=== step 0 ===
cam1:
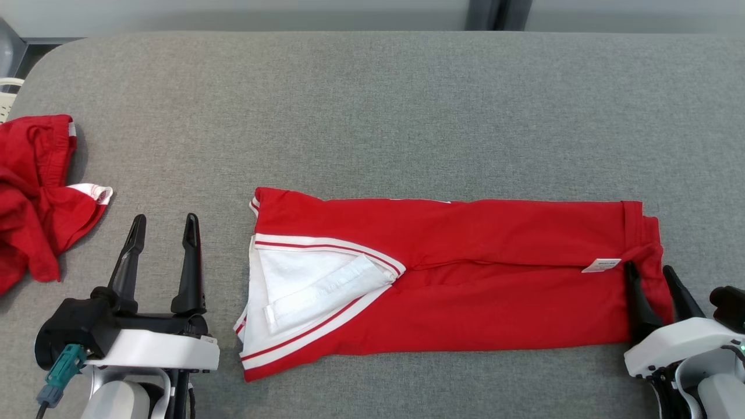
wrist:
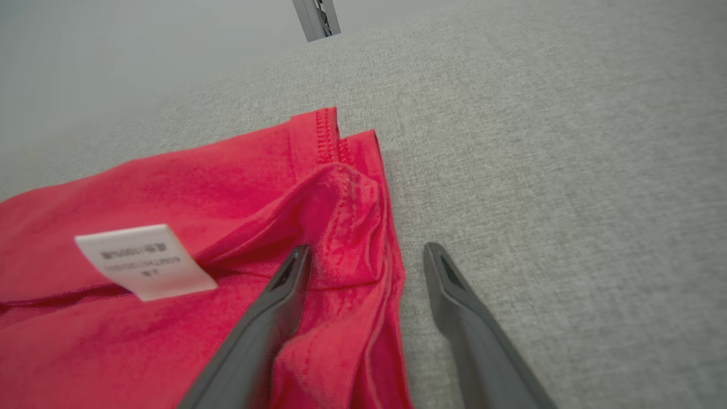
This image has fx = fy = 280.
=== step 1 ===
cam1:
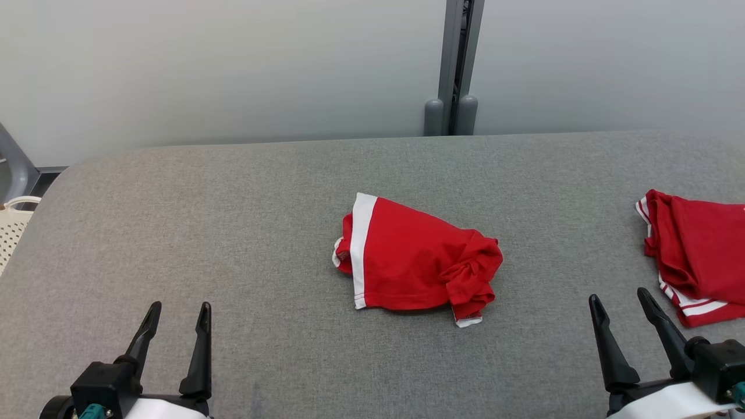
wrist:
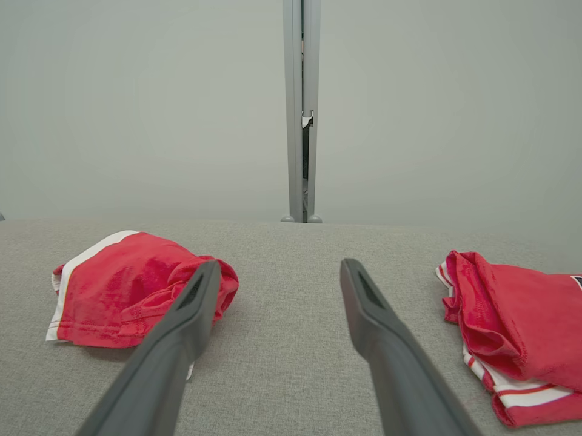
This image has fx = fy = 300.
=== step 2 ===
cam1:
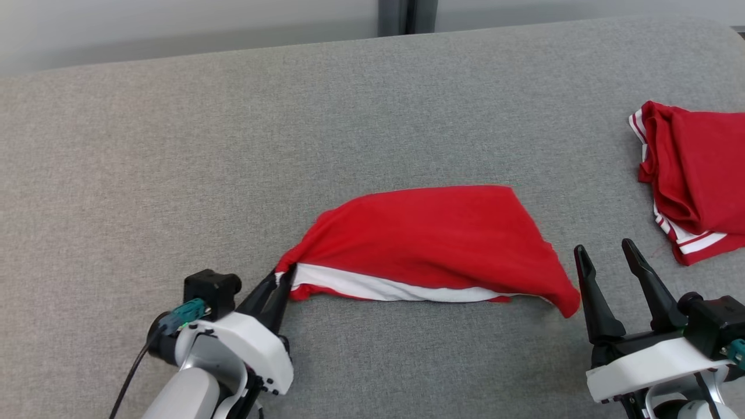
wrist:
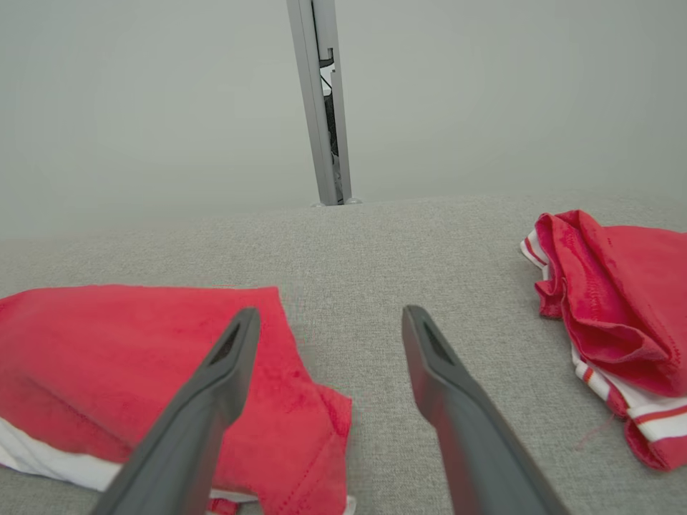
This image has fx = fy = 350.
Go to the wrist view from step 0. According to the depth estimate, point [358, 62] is nineteen centimetres from the camera.
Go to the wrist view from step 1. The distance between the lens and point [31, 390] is twenty-two centimetres.
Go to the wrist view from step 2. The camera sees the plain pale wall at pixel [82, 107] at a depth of sixty-four centimetres.
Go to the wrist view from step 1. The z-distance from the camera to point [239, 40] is sixty-five centimetres.
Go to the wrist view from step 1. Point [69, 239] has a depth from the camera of forty-six centimetres.
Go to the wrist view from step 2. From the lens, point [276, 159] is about sixty-nine centimetres away.
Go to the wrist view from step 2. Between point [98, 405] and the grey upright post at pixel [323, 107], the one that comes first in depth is point [98, 405].
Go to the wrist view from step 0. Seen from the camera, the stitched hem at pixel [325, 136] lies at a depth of twelve centimetres.
